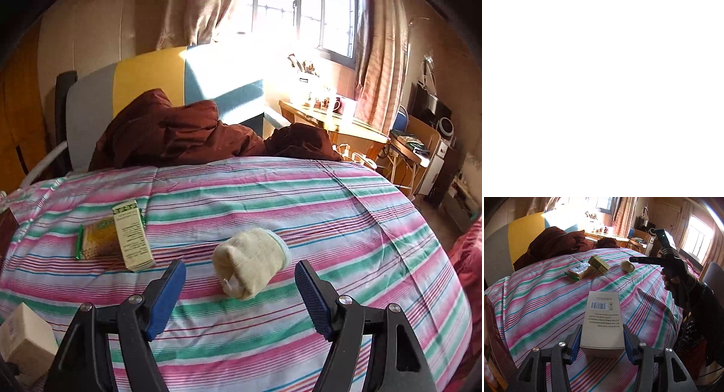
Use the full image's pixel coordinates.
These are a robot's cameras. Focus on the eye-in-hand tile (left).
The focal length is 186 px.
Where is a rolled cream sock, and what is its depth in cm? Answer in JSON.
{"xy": [253, 261], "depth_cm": 15.8}
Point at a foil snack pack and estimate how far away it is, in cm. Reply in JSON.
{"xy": [97, 241], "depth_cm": 18.2}
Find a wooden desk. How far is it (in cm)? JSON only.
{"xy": [337, 120], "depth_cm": 74.6}
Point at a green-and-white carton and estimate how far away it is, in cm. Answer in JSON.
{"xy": [132, 238], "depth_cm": 16.7}
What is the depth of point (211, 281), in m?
0.181
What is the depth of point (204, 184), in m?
0.302
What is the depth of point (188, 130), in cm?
30.3
